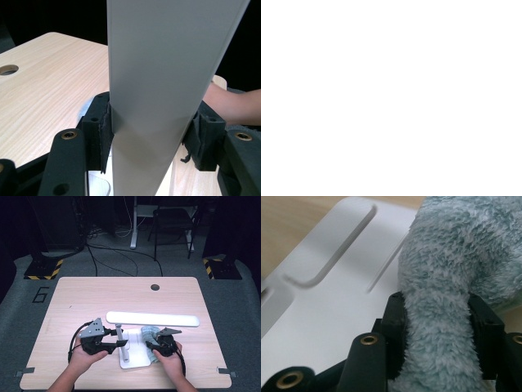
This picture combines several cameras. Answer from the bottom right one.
Tell me by how much the spot at pixel (x=353, y=213) is farther from the camera than the fluffy grey-blue cloth at pixel (x=478, y=256). Roughly 10.0 cm.
Tell me by how much the spot at pixel (x=294, y=235) is farther from the camera than the spot at pixel (x=390, y=300). Roughly 12.8 cm.
Tell me by how much the spot at pixel (x=340, y=255) is farther from the camera than the spot at pixel (x=497, y=340). Roughly 9.9 cm.
Tell me by how much the spot at pixel (x=378, y=223) is farther from the camera than the spot at pixel (x=392, y=280). Roughly 2.8 cm.
For the log: distance between the spot at pixel (x=294, y=235) and the fluffy grey-blue cloth at pixel (x=478, y=256)? Just about 19.4 cm.
